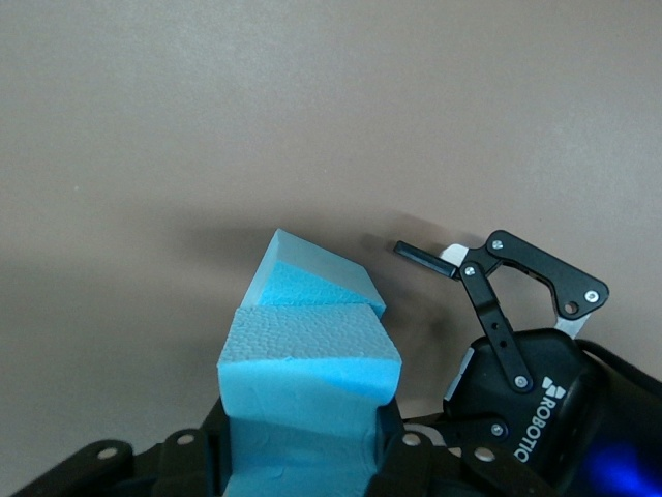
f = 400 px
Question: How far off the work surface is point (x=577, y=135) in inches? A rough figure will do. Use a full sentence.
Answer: Point (x=577, y=135) is 0in above the work surface.

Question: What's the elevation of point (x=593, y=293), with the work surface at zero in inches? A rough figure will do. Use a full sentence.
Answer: Measured up from the work surface, point (x=593, y=293) is at 2in.

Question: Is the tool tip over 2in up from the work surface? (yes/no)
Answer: yes

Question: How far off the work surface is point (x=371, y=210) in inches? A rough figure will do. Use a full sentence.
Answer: Measured up from the work surface, point (x=371, y=210) is at 0in.

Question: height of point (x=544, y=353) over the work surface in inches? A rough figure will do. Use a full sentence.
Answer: Point (x=544, y=353) is 3in above the work surface.

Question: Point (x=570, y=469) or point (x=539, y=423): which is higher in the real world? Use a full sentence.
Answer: The one that's higher is point (x=570, y=469).

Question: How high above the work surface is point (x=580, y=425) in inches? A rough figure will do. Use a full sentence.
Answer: Measured up from the work surface, point (x=580, y=425) is at 4in.

